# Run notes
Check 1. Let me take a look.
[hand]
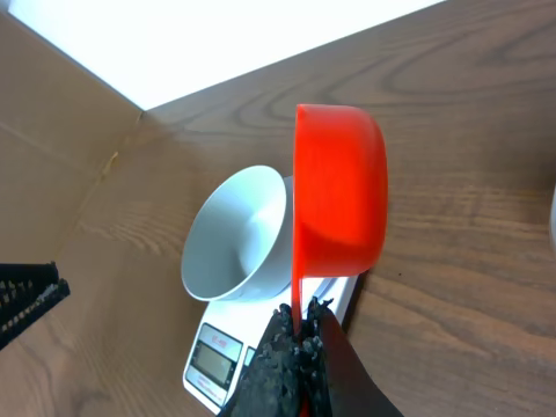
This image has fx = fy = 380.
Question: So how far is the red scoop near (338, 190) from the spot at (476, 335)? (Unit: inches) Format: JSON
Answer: {"value_in": 7.2}

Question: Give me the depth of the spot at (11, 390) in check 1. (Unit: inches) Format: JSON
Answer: {"value_in": 26.8}

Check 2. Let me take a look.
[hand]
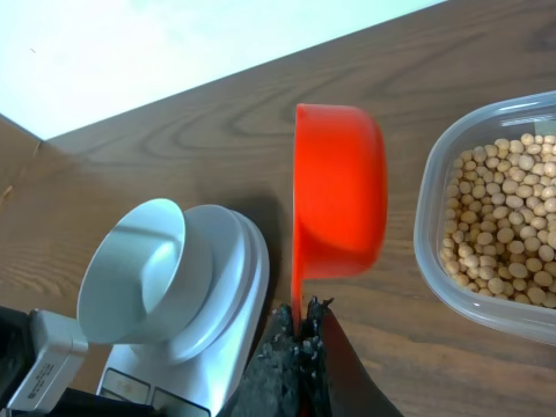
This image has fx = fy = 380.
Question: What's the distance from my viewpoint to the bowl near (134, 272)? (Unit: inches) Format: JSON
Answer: {"value_in": 13.7}

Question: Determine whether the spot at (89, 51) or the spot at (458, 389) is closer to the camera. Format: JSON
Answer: {"value": "spot at (458, 389)"}

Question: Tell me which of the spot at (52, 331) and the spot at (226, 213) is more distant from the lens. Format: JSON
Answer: {"value": "spot at (226, 213)"}

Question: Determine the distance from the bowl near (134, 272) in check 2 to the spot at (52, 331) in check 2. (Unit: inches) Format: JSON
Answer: {"value_in": 5.4}

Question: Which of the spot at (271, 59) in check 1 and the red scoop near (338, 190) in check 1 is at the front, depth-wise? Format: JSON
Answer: {"value": "red scoop near (338, 190) in check 1"}

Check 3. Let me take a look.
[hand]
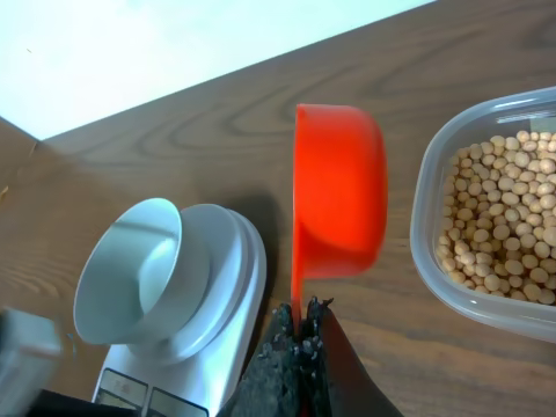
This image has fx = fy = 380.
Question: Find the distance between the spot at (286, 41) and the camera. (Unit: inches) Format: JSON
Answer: {"value_in": 18.3}

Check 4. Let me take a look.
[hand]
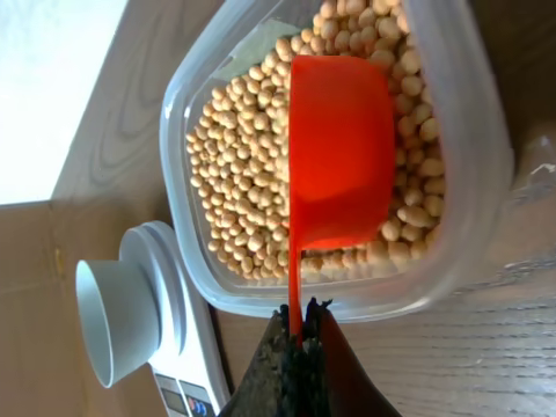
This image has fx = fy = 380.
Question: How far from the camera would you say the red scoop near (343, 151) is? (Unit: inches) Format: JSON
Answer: {"value_in": 3.9}

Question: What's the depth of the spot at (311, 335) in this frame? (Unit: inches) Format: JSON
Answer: {"value_in": 3.2}

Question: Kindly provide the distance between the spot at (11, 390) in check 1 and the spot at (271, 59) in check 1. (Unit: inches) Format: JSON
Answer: {"value_in": 28.9}

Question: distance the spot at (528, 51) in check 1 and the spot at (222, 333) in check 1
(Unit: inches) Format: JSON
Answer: {"value_in": 13.9}

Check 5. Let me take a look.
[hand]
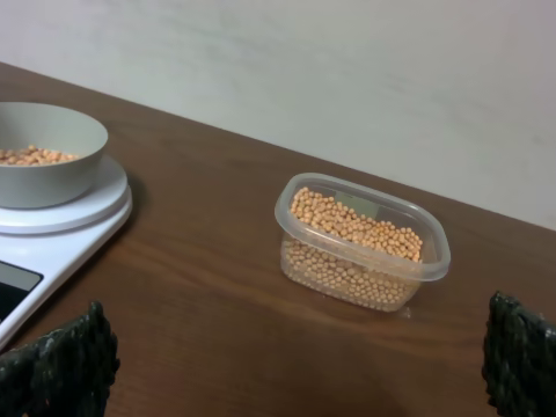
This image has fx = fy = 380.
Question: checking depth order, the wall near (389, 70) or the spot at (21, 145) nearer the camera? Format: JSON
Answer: {"value": "spot at (21, 145)"}

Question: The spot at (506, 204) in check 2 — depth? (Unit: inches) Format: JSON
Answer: {"value_in": 7.1}

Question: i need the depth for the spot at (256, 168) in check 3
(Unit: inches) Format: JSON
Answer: {"value_in": 15.7}

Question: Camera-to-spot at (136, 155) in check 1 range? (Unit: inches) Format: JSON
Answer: {"value_in": 34.5}

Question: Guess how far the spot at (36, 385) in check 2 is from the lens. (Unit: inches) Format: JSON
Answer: {"value_in": 8.0}

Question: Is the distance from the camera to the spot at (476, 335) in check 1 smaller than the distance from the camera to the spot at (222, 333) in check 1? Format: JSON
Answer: {"value": true}

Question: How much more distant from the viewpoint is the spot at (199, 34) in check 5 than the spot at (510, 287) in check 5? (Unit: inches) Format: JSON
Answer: {"value_in": 4.9}

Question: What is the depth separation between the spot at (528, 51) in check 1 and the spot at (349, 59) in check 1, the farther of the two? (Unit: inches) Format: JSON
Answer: {"value_in": 6.8}

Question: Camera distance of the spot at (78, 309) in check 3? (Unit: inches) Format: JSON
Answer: {"value_in": 11.9}

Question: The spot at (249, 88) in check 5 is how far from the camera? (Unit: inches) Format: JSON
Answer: {"value_in": 22.8}

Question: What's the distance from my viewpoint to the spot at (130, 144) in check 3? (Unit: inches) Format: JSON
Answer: {"value_in": 24.5}

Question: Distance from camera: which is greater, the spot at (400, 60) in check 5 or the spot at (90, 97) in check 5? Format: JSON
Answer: {"value": "spot at (90, 97) in check 5"}

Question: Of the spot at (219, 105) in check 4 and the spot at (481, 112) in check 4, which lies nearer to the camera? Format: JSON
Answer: {"value": "spot at (481, 112) in check 4"}

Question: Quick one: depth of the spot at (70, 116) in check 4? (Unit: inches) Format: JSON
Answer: {"value_in": 24.7}

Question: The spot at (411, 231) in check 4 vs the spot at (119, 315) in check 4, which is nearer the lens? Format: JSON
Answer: {"value": "spot at (411, 231) in check 4"}

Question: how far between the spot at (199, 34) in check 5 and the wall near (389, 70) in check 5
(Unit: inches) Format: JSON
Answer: {"value_in": 11.1}

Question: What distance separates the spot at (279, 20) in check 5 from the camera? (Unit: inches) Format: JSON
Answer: {"value_in": 20.6}

